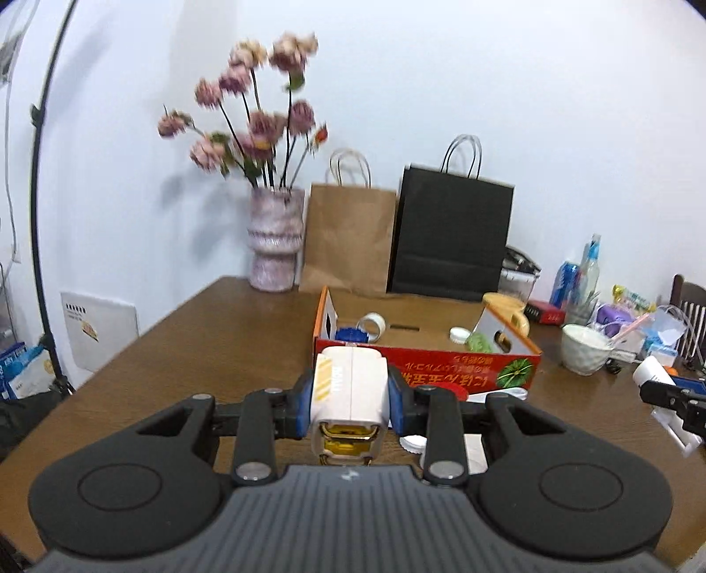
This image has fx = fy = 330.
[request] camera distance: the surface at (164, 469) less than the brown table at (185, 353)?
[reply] Yes
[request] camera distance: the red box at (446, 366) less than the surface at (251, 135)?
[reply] Yes
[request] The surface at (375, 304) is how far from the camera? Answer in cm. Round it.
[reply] 63 cm
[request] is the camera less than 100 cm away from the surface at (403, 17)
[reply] Yes
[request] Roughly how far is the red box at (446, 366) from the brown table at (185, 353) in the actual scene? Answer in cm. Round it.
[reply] 38 cm
